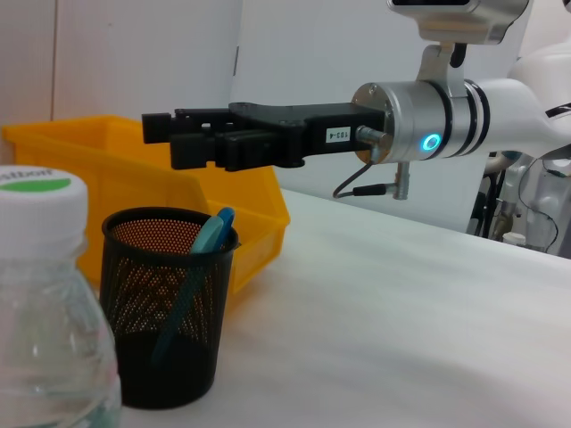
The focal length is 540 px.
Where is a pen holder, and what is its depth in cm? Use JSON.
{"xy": [147, 262], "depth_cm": 30.3}
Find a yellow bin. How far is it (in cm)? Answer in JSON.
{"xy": [126, 173], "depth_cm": 42.2}
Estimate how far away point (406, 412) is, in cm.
37.4
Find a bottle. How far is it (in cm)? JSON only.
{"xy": [58, 361], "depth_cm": 15.3}
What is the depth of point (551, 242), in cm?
174.9
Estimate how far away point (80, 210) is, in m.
0.153
